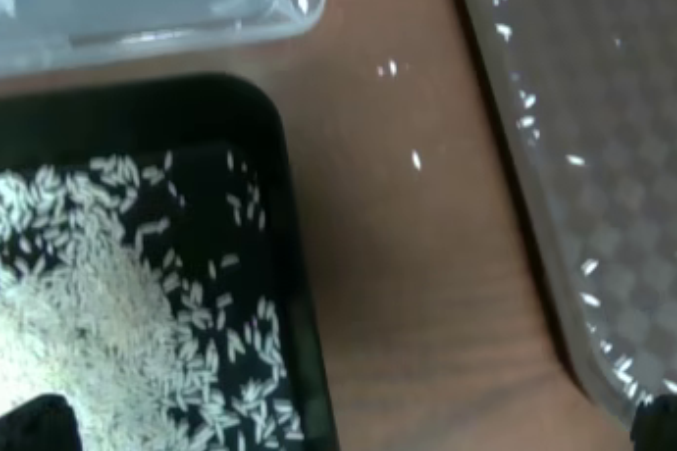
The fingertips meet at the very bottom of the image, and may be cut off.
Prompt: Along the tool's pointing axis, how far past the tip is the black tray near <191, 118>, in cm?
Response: Around 16 centimetres forward.

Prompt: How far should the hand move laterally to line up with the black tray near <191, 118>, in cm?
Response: That's 6 centimetres left.

